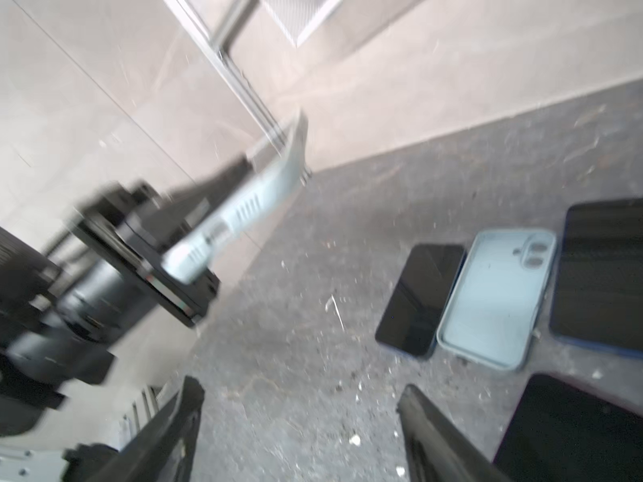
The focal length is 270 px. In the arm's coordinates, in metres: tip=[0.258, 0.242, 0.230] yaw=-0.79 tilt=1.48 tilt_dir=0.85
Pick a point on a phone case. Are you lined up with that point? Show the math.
Phone case: at (490, 315)
Spot straight below the gripper: below the image
Gap right in the image ≈ 0.088 m
Gap up in the image ≈ 0.138 m
Image right, in the arm's axes = (cos(yaw), sin(yaw)) = (cos(-0.79), sin(-0.79)) = (0.704, -0.710)
Image up, in the arm's axes = (-sin(yaw), cos(yaw)) = (0.710, 0.704)
Move = gap right × image right + gap up × image up = 0.088 × (0.704, -0.710) + 0.138 × (0.710, 0.704) = (0.160, 0.035) m
Goal = tip + move = (0.258, 0.242) + (0.160, 0.035) = (0.418, 0.277) m
Distance to move = √(0.160² + 0.035²) = 0.164 m
Lined up (within 0.02 m)? 0.164 ≥ 0.02, so no
